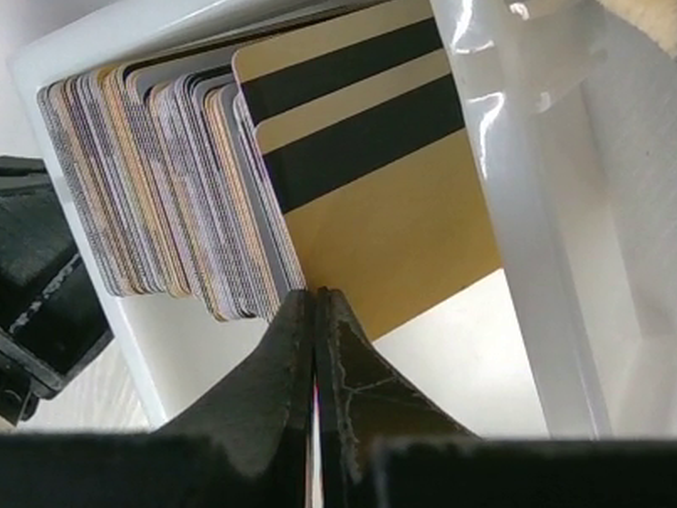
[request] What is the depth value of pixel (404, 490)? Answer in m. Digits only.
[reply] 0.033
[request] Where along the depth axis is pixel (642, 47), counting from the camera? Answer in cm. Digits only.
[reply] 17.3
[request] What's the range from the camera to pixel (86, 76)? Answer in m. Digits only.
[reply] 0.155
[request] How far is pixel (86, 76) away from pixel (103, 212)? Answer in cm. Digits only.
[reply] 3.2
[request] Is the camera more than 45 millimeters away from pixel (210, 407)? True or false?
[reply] True.
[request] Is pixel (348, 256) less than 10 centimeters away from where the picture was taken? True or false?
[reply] False.
